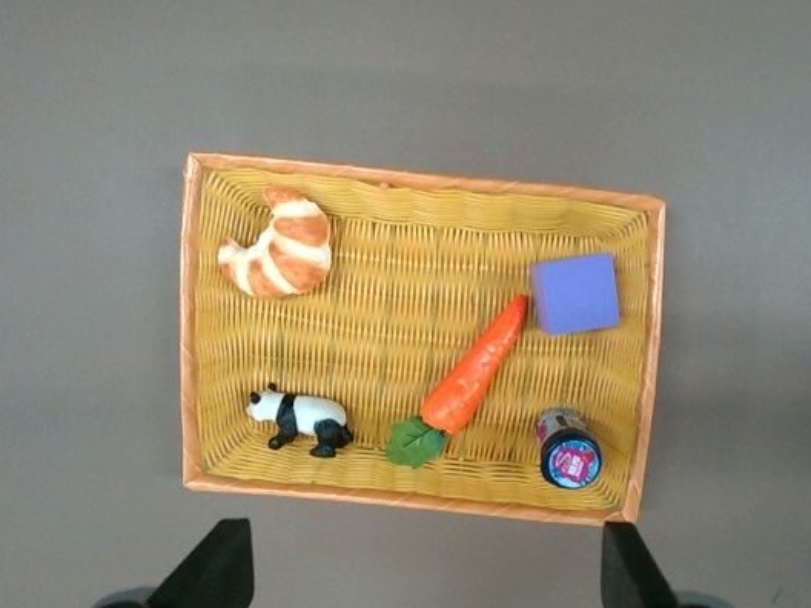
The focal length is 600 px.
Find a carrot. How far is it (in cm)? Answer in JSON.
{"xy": [417, 441], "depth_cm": 52.8}
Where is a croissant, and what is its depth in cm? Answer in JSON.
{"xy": [291, 257], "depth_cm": 49.7}
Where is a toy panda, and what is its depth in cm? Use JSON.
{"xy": [311, 416], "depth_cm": 53.0}
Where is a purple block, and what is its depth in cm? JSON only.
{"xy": [573, 287], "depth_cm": 48.6}
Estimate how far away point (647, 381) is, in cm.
49.6
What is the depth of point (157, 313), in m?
0.556
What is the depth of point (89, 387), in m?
0.564
